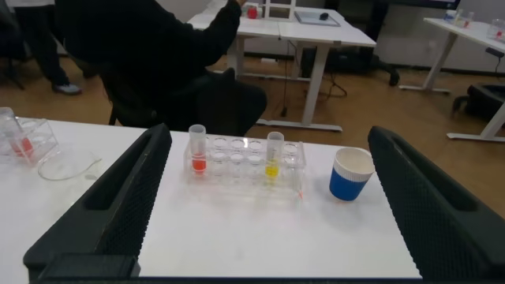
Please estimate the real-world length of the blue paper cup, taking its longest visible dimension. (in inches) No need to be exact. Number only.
4
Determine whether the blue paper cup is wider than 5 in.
No.
